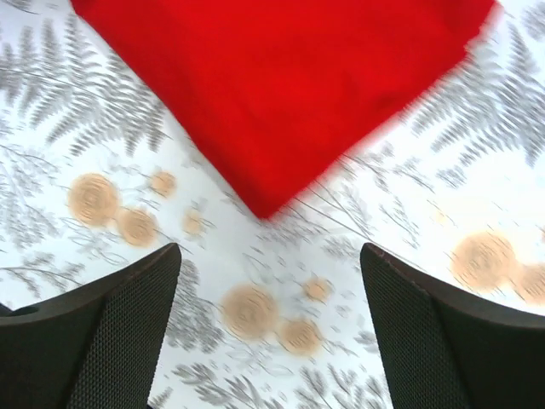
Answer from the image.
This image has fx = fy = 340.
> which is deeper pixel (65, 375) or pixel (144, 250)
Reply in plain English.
I think pixel (144, 250).
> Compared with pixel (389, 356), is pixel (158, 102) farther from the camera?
Yes
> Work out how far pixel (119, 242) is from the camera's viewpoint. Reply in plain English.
Close to 0.256 metres.
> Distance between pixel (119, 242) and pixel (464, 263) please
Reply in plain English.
Close to 0.255 metres.
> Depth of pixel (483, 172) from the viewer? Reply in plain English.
0.232 metres or so.
